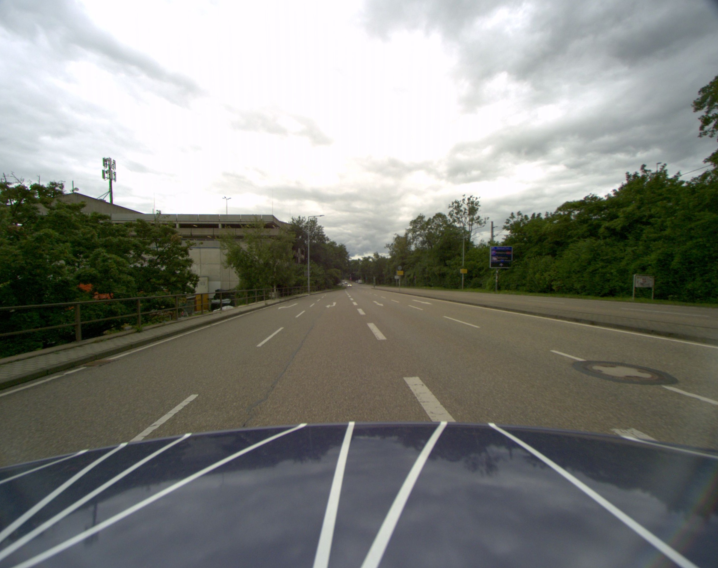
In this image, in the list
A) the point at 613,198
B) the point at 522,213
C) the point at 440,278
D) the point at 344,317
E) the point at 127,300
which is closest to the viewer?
the point at 127,300

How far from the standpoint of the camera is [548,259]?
24723mm

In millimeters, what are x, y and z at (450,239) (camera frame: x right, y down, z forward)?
(15560, -7524, 46900)

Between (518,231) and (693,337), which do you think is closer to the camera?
(693,337)

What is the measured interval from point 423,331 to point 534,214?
28821 mm

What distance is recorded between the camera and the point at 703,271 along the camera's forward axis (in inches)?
550

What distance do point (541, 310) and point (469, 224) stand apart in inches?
1325

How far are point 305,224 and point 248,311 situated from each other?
162ft

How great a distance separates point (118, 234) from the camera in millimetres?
11079

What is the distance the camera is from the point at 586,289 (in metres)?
20.4

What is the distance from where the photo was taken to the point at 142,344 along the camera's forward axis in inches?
293

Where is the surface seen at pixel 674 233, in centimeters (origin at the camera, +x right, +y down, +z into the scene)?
(1777, -283, 1589)

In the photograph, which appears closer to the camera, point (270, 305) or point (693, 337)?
point (693, 337)

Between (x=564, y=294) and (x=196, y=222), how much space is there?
2247 inches

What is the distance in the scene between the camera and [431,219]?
167 ft

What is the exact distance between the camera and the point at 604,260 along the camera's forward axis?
18920mm

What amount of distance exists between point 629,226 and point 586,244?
8.48ft

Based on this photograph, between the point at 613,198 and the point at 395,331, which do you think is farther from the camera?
the point at 613,198

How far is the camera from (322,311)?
16.0 m

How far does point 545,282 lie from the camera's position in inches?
969

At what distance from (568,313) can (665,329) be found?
11.7 feet

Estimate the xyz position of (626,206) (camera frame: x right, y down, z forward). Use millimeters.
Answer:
(20722, -6032, 21807)

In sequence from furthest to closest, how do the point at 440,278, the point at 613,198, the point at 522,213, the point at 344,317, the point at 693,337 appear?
1. the point at 440,278
2. the point at 522,213
3. the point at 613,198
4. the point at 344,317
5. the point at 693,337
